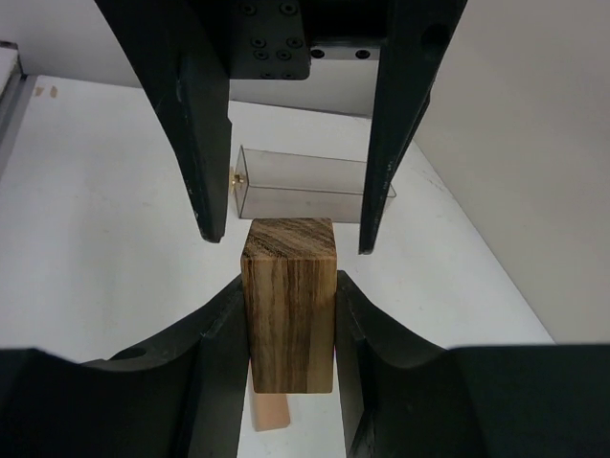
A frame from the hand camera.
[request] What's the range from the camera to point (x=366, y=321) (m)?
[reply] Approximately 0.093 meters
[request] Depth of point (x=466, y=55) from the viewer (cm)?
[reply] Approximately 66.4 centimeters
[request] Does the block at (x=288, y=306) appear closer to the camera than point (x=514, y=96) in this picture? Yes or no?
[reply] Yes
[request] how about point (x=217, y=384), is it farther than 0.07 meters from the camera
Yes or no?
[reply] Yes
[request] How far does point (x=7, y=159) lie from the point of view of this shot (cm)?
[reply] Approximately 46.5 centimeters
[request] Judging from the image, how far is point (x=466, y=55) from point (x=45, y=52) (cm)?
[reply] Approximately 73.4 centimeters
